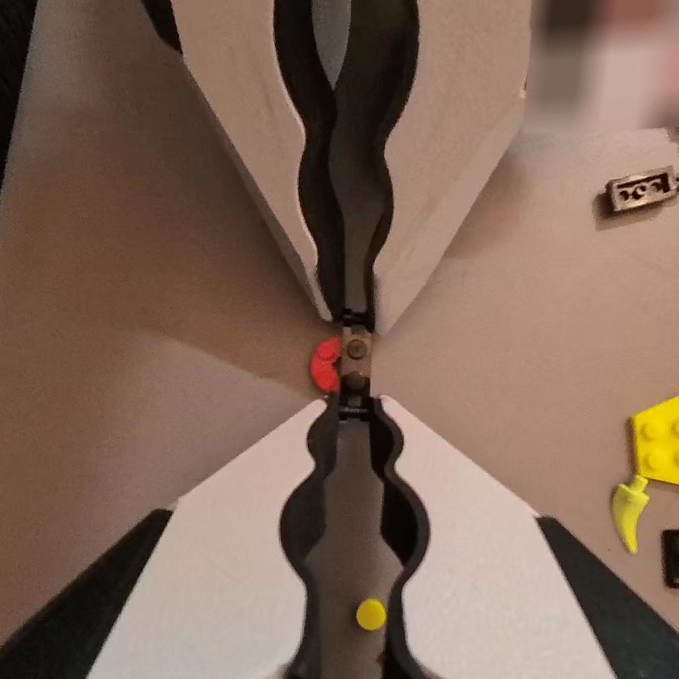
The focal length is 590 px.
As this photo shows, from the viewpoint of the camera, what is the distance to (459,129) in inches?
4.34

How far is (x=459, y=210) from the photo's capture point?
0.12m

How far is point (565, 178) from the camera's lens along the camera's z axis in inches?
6.48

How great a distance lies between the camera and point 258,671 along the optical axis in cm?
6.3

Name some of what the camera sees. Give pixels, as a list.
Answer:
- yellow round stud (370, 613)

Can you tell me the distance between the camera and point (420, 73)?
10.6 cm

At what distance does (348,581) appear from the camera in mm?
153
